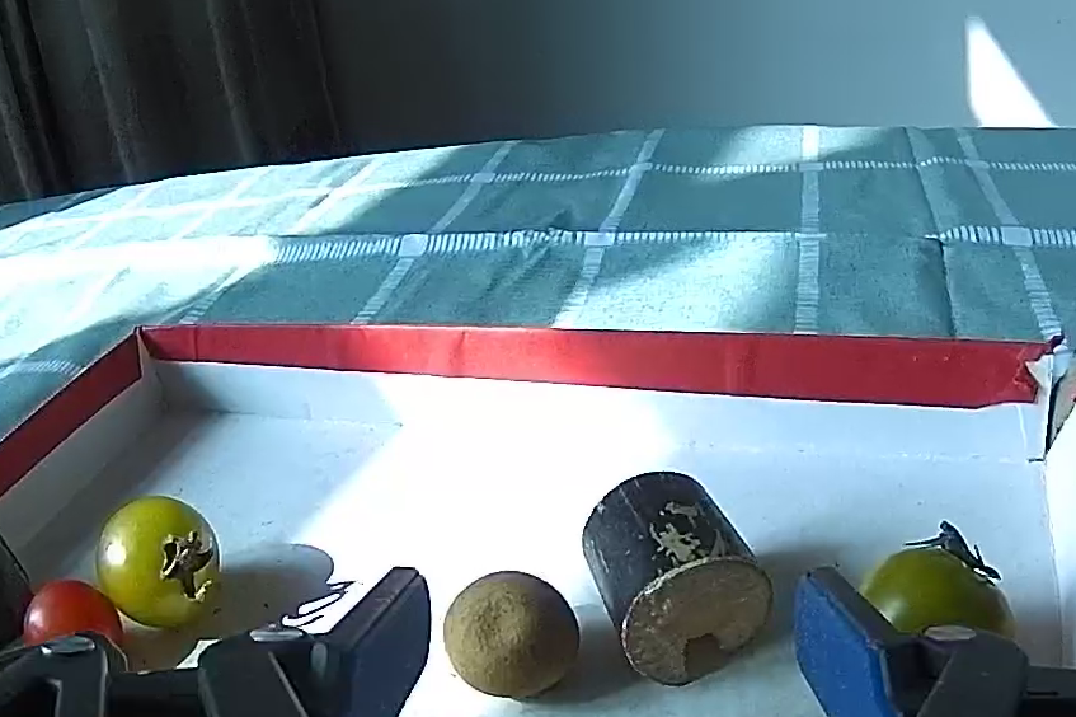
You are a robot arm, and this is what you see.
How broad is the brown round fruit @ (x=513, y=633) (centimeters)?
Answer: 2.8cm.
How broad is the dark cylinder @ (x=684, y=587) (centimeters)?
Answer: 3.2cm.
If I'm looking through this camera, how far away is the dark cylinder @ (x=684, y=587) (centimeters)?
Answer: 19.0cm.
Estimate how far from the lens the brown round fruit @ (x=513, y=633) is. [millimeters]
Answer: 192mm.
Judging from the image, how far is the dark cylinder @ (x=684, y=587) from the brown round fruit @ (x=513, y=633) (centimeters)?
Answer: 3.7cm.
